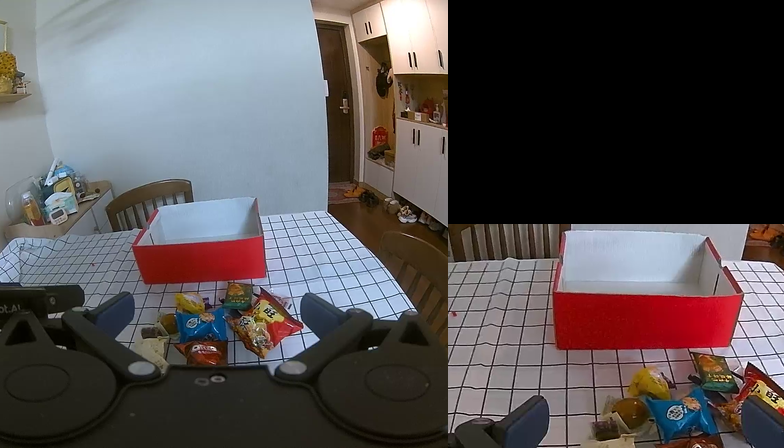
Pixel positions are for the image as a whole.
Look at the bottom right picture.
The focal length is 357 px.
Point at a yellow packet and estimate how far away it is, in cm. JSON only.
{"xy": [647, 382], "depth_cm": 44.5}
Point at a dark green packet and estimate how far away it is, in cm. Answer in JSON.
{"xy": [712, 372], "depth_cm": 47.2}
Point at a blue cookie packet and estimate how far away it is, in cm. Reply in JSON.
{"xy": [682, 412], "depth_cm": 40.0}
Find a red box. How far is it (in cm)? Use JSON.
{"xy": [644, 323], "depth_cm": 52.2}
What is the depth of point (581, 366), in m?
0.516
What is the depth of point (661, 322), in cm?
52.4
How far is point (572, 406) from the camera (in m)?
0.452
